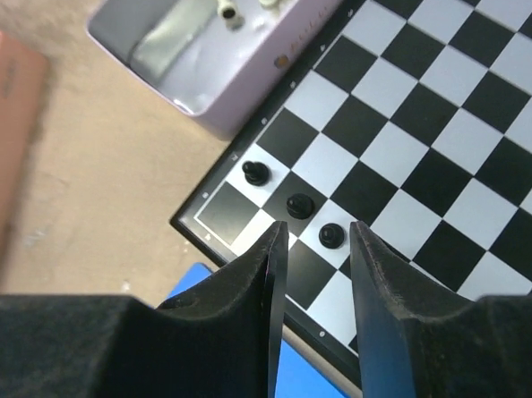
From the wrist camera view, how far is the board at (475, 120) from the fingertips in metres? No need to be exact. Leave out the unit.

0.15

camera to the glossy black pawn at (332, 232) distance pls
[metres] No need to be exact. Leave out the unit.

0.24

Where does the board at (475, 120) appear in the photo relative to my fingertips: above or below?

above

